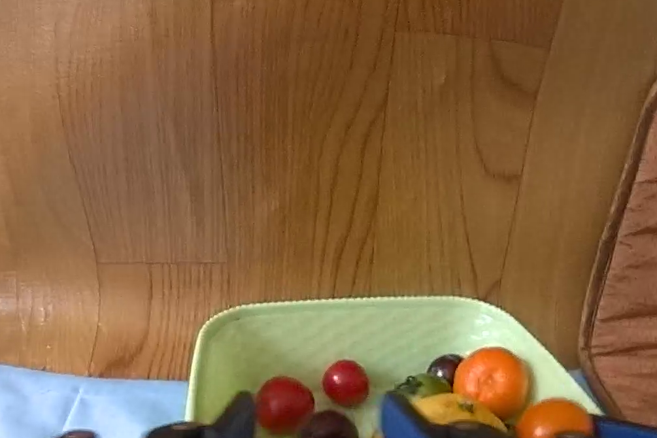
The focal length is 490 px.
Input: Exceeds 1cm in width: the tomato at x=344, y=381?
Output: yes
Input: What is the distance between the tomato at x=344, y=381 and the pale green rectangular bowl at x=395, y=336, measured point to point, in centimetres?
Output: 4.3cm
